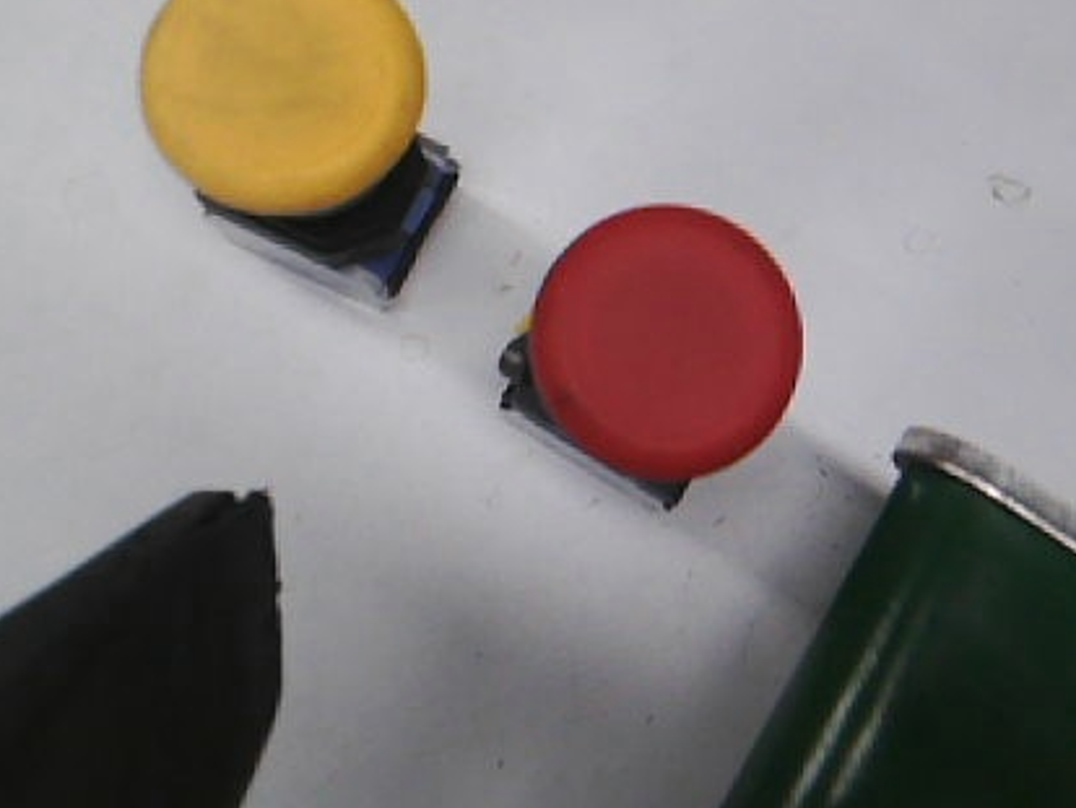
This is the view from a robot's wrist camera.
**Question:** Compared to the red button seen at x=666, y=331, which way vertically is the yellow button seen at x=284, y=61 in the image, down or up?
**Answer:** up

**Question:** Hey, quick question: would the red button seen at x=666, y=331 be too wide for the gripper if the fingers open to 28 mm? Reply YES or NO.
**Answer:** YES.

**Question:** Moving the red button seen at x=666, y=331 toward the yellow button seen at x=284, y=61: is that a move to the left or to the right in this view?
**Answer:** left

